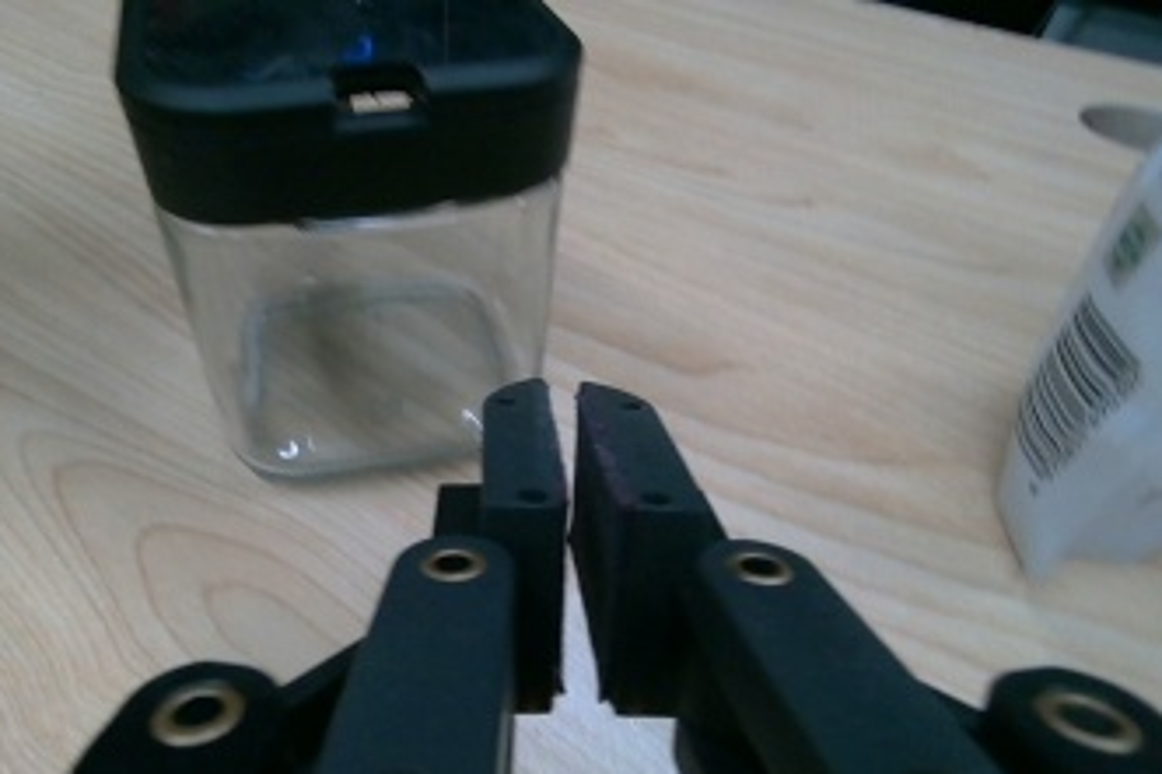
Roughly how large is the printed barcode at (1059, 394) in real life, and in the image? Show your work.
Real span ≈ 2.9 cm
Opposite edges: (1019, 438), (1115, 336)
Span in the image = √((1115 − 1019)² + (438 − 336)²) = 140 px
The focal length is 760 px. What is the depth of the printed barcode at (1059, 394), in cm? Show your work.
Distance from the camera = focal length × real span / span in the image = 760 × 2.9 / 140 = 15.7 cm
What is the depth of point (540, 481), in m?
0.08
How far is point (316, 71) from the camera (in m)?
0.11
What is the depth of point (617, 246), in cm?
23.7
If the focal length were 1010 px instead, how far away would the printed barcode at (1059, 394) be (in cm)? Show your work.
Distance from the camera = focal length × real span / span in the image = 1010 × 2.9 / 140 = 20.9 cm
